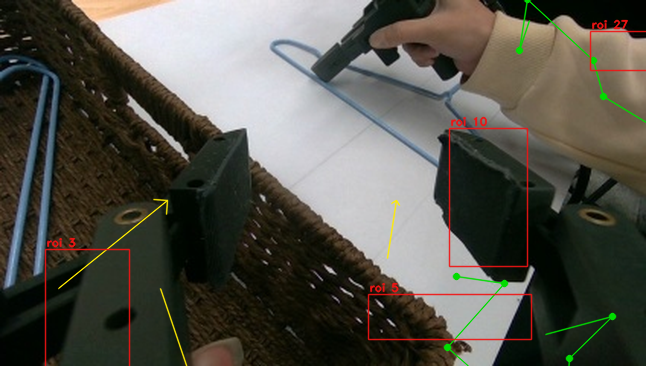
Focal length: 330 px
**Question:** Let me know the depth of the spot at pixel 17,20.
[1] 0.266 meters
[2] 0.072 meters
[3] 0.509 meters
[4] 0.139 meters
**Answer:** 1

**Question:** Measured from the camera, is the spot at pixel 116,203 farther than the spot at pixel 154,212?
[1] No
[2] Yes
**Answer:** 2

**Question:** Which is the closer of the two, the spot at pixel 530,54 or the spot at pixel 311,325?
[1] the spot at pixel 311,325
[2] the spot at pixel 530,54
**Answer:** 1

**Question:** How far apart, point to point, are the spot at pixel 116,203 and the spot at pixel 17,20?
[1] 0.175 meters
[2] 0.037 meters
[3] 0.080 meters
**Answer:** 1

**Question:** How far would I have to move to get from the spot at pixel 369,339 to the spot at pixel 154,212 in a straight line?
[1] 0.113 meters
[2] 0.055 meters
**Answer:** 1

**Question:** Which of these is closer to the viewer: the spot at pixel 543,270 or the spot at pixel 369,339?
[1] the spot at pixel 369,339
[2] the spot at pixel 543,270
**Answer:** 2

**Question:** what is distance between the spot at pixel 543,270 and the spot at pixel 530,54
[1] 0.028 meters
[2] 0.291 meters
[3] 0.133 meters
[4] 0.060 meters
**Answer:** 2

